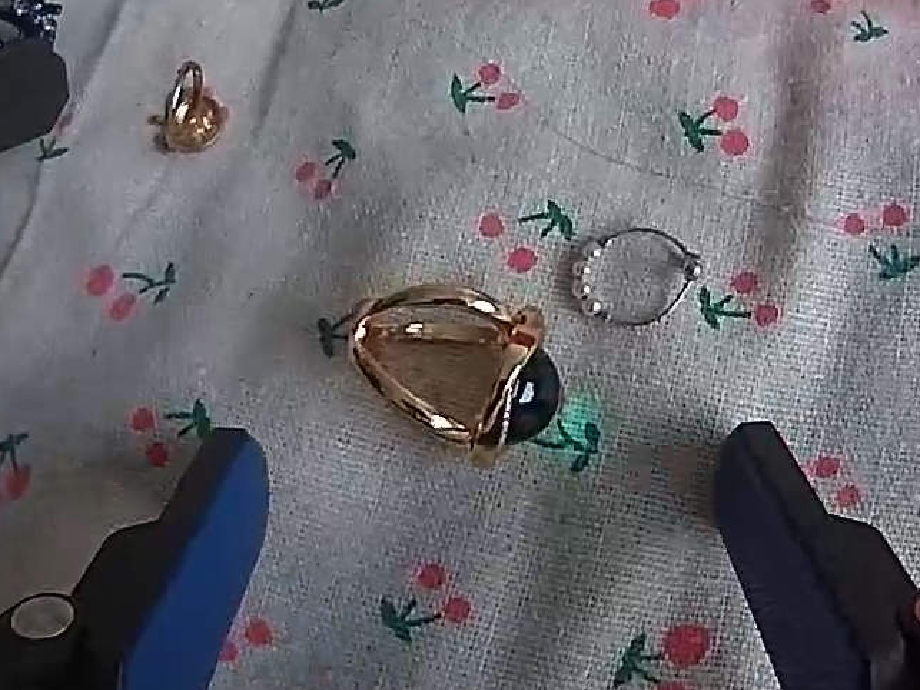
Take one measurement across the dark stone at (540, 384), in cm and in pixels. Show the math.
Real size ≈ 1.2 cm
Endpoints: (531, 438), (546, 352)
Apparent size = √((546 − 531)² + (438 − 352)²) = 87 px
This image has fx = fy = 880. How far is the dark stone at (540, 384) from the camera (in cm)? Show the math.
Depth = focal length × real size / apparent size = 880 × 1.2 / 87 = 12.1 cm
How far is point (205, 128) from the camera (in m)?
0.160
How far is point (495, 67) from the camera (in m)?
0.154
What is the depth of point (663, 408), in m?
0.122
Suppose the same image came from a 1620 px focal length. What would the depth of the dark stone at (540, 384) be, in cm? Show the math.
Depth = focal length × real size / apparent size = 1620 × 1.2 / 87 = 22.3 cm
